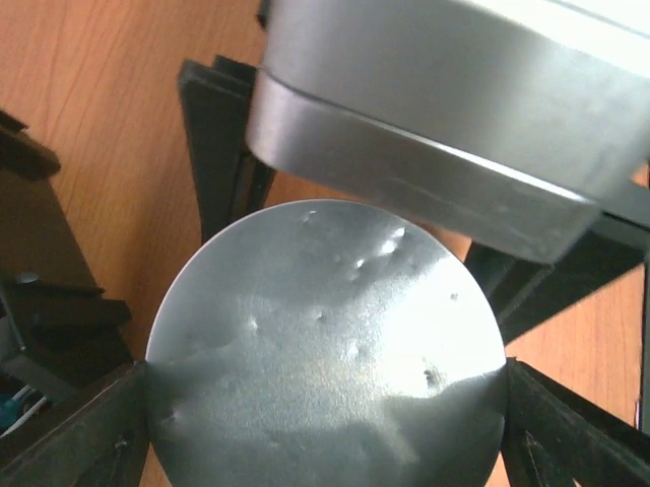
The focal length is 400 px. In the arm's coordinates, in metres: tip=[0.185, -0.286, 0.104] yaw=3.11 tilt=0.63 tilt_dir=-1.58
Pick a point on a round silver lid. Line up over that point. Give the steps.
Round silver lid: pixel (326, 349)
Where the gripper would land: (324, 388)
Gap right in the picture: about 0.001 m
Gap up in the picture: about 0.009 m
Picture right, in the arm's axes = (cos(yaw), sin(yaw)) = (cos(3.11), sin(3.11)) = (-1.000, 0.032)
Picture up, in the arm's axes = (-sin(yaw), cos(yaw)) = (-0.032, -1.000)
Move = gap right * picture right + gap up * picture up = 0.001 * (-1.000, 0.032) + 0.009 * (-0.032, -1.000) = (-0.001, -0.009) m
New position = tip + move = (0.185, -0.286) + (-0.001, -0.009) = (0.184, -0.295) m
Distance to move = sqrt((-0.001)^2 + (-0.009)^2) = 0.009 m
Already lined up (within 0.02 m)? 0.009 < 0.02, so yes
